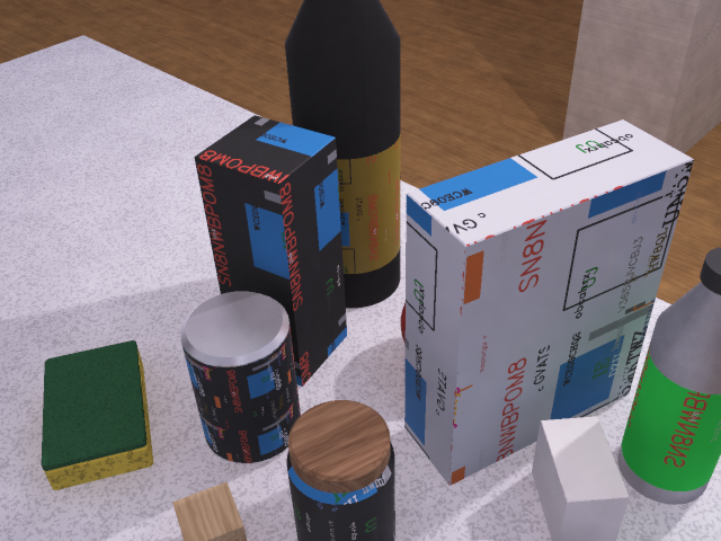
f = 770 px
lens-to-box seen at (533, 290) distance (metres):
0.46
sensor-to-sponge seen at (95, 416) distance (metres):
0.57
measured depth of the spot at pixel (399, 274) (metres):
0.71
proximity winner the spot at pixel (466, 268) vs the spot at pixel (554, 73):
spot at pixel (466, 268)
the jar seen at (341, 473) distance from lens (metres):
0.43
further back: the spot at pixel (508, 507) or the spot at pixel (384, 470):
spot at pixel (508, 507)
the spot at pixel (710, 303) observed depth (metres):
0.44
